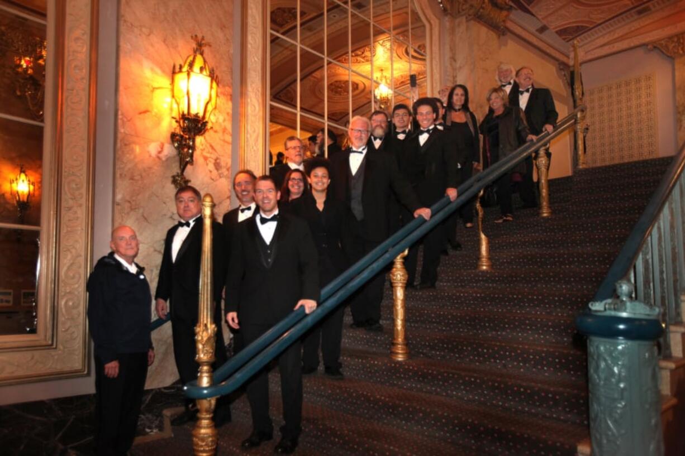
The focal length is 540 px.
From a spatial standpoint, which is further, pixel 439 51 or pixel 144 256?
pixel 439 51

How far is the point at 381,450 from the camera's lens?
257 cm

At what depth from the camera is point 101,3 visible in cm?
423

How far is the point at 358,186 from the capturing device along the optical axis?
3.99m

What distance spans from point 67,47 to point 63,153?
817mm

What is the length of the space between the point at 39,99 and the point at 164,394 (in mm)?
2416

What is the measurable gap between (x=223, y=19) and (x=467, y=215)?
3.08m

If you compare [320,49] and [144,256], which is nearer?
[144,256]

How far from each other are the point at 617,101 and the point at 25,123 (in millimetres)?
10315

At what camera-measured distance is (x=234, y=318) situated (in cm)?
290

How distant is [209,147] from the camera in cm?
488

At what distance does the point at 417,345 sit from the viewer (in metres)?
3.53

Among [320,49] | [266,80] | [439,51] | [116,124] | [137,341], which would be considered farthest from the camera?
[439,51]

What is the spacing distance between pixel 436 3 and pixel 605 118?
462 centimetres

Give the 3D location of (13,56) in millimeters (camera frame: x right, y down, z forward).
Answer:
(-2381, -1240, 3887)

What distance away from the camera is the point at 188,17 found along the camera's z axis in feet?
15.8

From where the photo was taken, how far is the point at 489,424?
2.51m

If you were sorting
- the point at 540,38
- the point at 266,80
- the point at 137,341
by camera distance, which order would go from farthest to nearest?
1. the point at 540,38
2. the point at 266,80
3. the point at 137,341

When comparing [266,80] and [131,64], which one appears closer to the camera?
[131,64]

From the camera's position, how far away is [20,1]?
3.94m

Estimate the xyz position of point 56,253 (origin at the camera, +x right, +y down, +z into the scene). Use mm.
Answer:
(-2024, 182, 3807)

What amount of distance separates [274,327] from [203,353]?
0.36 meters

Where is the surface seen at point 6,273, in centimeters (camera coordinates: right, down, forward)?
(-229, 31, 366)
